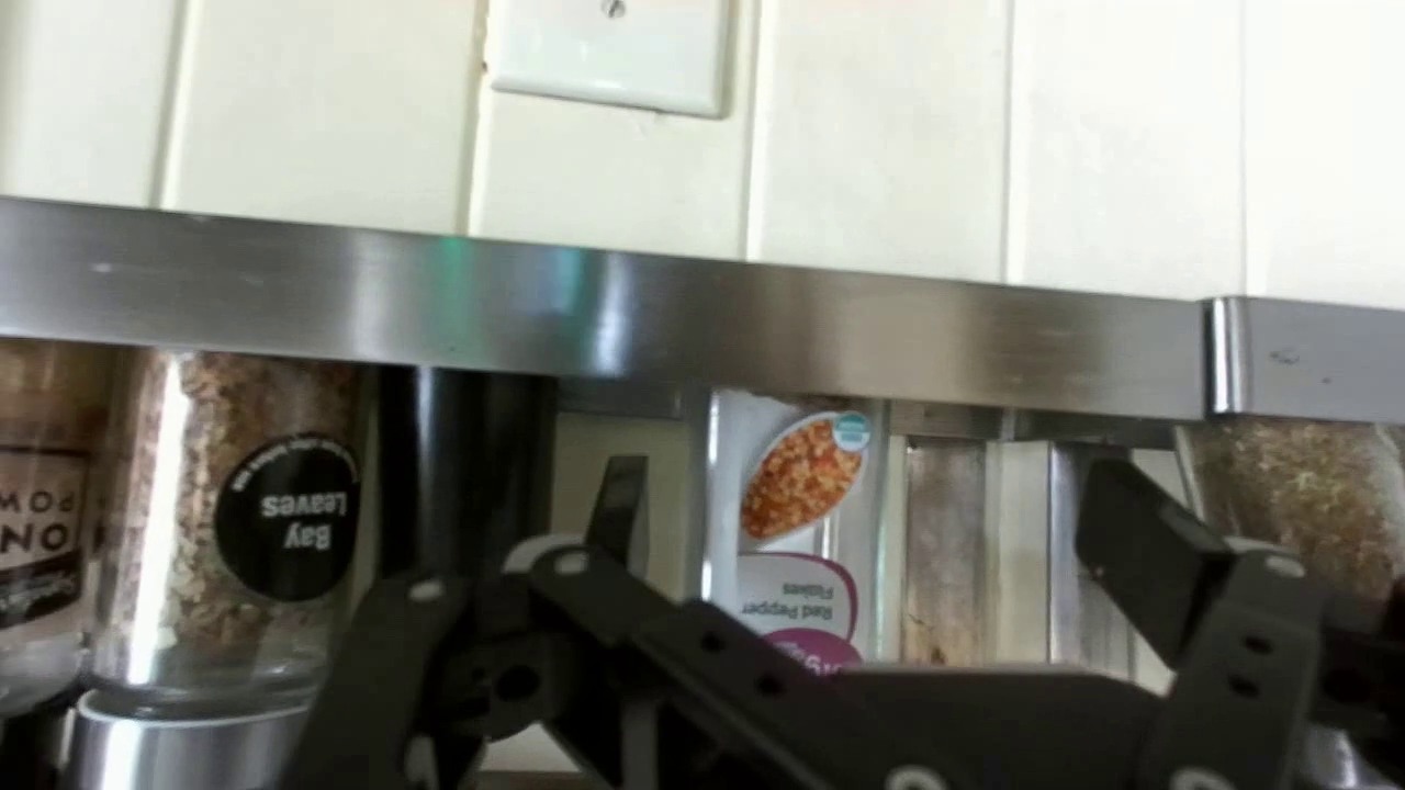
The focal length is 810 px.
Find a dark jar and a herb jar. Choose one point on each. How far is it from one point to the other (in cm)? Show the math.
Dark jar: pixel (467, 472), depth ~ 16.6 cm
Herb jar: pixel (1306, 516), depth ~ 16.4 cm
Offset across the image ~ 17.2 cm
Depth offset = 16.6 - 16.4 = 0.2 cm
Distance = sqrt(offset across the image**2 + depth offset**2) = sqrt(17.2**2 + 0.2**2) = 17.2 cm
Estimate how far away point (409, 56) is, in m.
0.234
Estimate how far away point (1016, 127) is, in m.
0.253
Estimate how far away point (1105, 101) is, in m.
0.256
